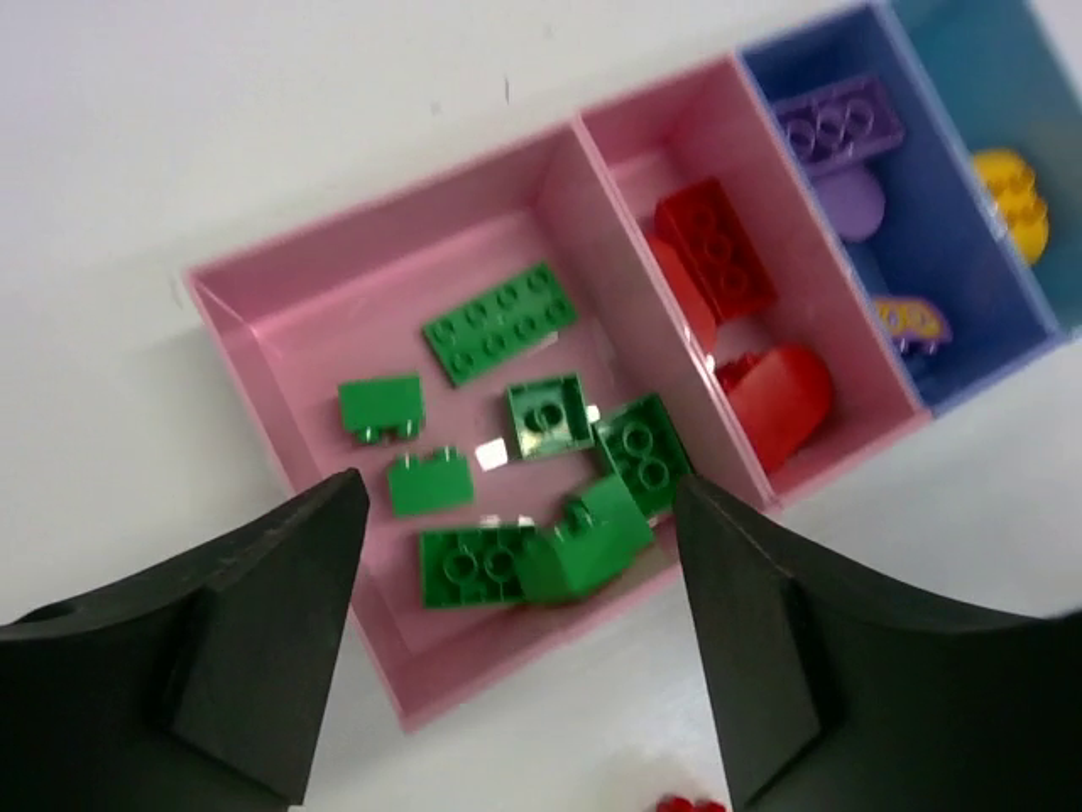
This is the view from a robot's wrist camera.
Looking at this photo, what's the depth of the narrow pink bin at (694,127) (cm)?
It's roughly 30.0 centimeters from the lens.
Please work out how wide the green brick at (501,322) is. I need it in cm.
Around 3.0 centimeters across.
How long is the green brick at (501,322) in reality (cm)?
I'd guess 6.4 centimeters.
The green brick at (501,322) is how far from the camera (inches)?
I'd say 11.5 inches.
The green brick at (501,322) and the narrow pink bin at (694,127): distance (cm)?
12.5 centimeters
